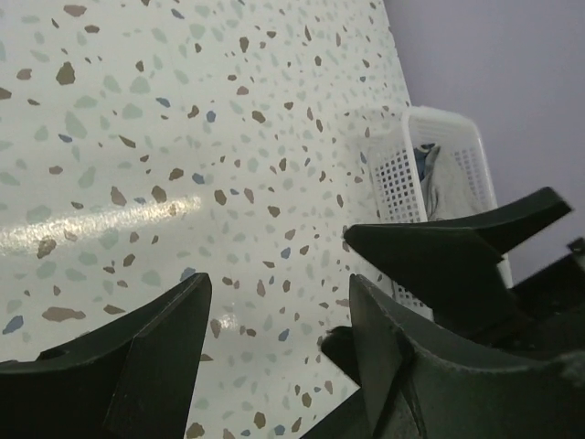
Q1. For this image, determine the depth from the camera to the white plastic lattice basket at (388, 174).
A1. 55.8 cm

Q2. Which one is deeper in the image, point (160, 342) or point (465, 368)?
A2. point (160, 342)

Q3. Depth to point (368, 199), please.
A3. 59.3 cm

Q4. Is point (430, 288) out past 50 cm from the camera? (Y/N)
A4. N

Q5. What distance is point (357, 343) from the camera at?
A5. 13.0 cm

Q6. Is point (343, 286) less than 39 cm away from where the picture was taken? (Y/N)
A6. N

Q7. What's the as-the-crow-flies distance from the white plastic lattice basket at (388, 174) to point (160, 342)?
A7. 50.9 cm

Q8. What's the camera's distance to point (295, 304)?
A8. 46.1 cm

